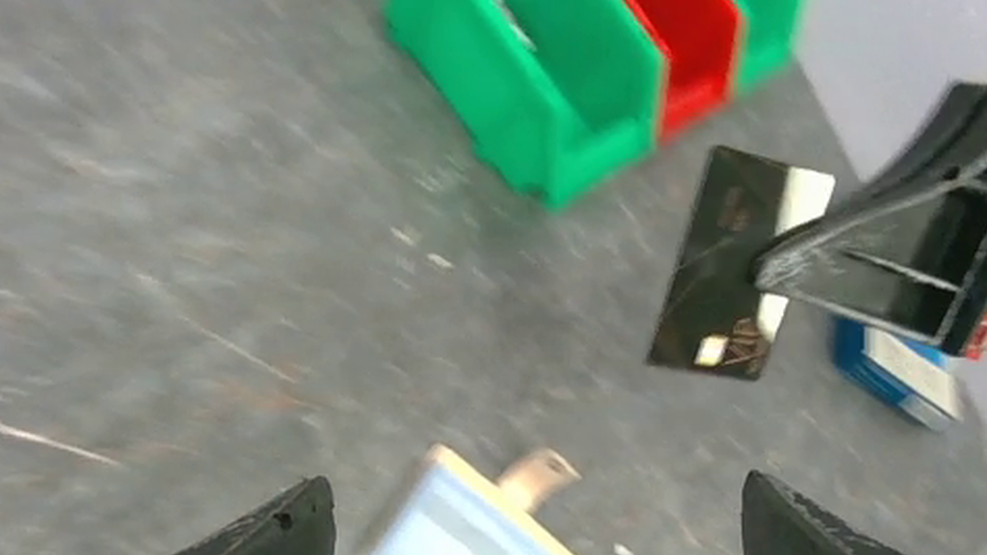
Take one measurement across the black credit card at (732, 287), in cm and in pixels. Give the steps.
True span ≈ 8.4 cm
Edges: (704, 373), (774, 164)
Span in pixels = √((774 − 704)² + (373 − 164)²) = 220 px
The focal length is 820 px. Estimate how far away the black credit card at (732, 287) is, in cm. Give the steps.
Depth = focal length × true span ÷ span in pixels = 820 × 8.4 ÷ 220 = 31.3 cm
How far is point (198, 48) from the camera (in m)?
0.44
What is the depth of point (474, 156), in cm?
52.7
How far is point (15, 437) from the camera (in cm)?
33.5
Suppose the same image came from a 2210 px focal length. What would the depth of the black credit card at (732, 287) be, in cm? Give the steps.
Depth = focal length × true span ÷ span in pixels = 2210 × 8.4 ÷ 220 = 84.4 cm
